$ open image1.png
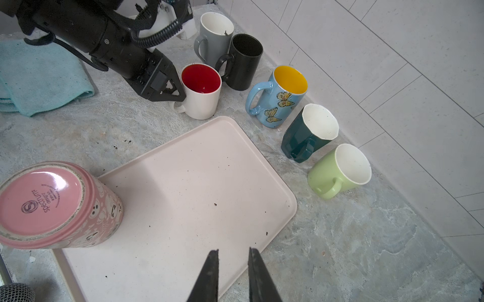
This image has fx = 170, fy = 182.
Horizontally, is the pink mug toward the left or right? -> left
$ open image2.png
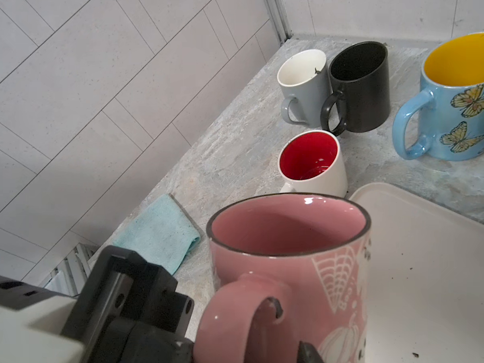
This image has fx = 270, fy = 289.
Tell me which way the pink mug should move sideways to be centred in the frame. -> left
